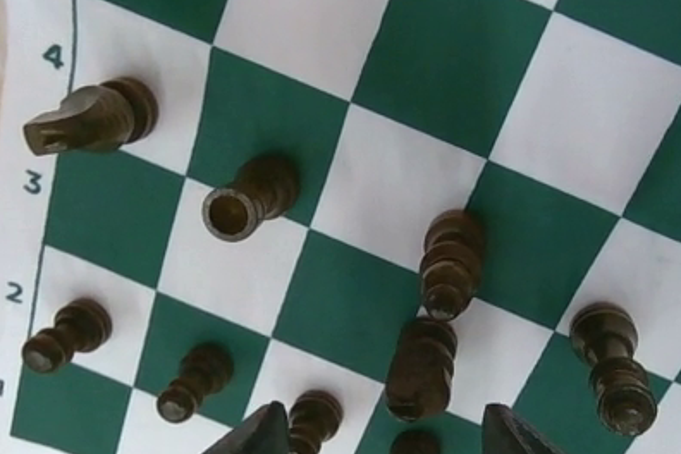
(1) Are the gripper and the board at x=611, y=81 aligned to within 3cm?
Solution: no
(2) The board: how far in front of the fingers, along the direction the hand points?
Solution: about 6.8cm
